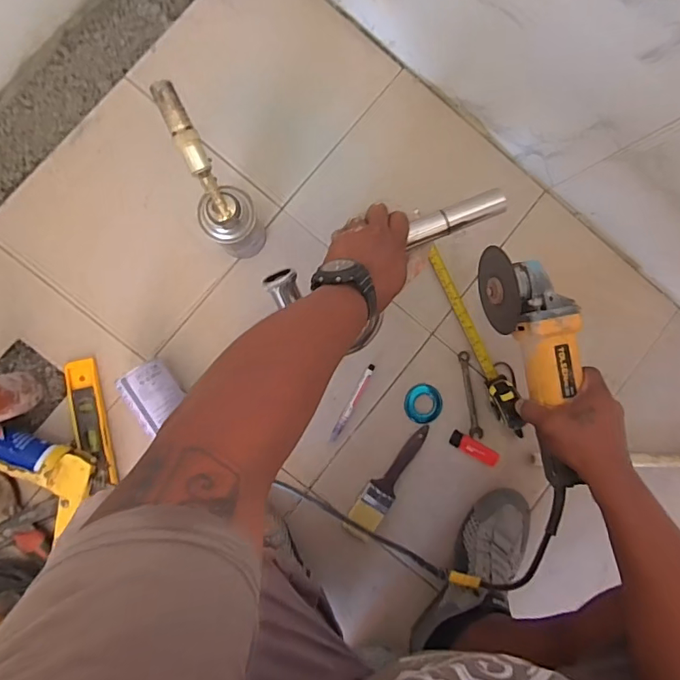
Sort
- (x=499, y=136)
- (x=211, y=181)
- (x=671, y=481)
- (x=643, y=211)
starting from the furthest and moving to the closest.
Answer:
(x=671, y=481)
(x=499, y=136)
(x=643, y=211)
(x=211, y=181)

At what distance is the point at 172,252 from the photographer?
701 millimetres

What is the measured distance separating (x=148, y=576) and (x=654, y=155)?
63.1 centimetres

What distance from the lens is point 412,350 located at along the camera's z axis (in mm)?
744

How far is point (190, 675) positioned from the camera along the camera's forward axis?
202 mm

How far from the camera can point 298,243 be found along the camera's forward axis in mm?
716

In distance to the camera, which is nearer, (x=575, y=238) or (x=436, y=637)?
(x=436, y=637)

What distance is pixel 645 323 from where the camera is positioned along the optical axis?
761 mm

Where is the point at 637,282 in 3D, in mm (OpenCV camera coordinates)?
(490, -96, 750)

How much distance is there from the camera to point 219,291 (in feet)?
2.359

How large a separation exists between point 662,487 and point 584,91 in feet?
2.139

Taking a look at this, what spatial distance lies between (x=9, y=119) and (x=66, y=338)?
334 millimetres

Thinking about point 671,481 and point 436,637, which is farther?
point 671,481

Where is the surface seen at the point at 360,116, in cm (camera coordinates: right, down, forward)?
(3.4, -35.4, 72.2)

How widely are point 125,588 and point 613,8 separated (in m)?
0.582

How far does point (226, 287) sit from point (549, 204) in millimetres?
533

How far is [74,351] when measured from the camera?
0.708 m

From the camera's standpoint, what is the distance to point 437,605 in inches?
26.94

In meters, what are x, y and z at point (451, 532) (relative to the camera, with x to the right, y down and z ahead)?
(0.170, 0.288, 0.738)

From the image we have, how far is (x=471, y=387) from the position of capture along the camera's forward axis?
75.2cm

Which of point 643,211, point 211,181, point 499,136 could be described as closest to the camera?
point 211,181

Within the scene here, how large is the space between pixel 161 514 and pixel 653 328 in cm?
80.3

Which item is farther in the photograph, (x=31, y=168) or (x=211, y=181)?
(x=31, y=168)
